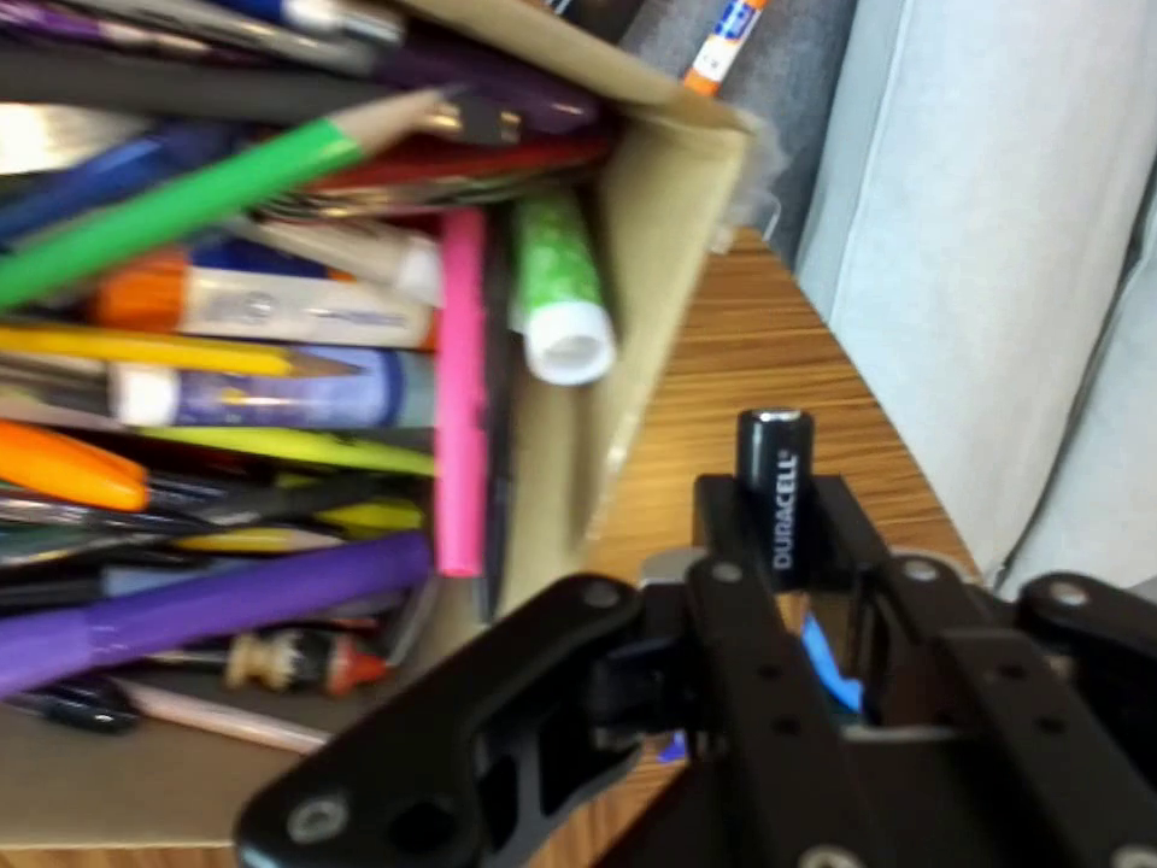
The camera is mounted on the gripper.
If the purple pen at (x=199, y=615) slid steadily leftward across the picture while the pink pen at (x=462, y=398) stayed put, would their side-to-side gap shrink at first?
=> no
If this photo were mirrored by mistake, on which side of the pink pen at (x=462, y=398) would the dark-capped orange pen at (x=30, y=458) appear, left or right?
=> right
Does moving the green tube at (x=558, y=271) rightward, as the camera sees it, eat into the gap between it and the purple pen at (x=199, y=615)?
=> no
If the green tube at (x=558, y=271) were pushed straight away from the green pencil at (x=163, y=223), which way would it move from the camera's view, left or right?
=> right
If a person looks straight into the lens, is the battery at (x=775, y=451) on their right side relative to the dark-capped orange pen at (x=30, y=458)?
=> no
